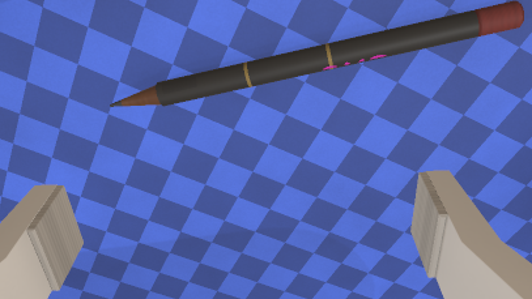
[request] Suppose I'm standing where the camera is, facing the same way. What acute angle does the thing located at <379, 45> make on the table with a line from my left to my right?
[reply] Around 15 degrees.
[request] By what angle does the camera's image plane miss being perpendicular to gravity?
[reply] Around 34 degrees.
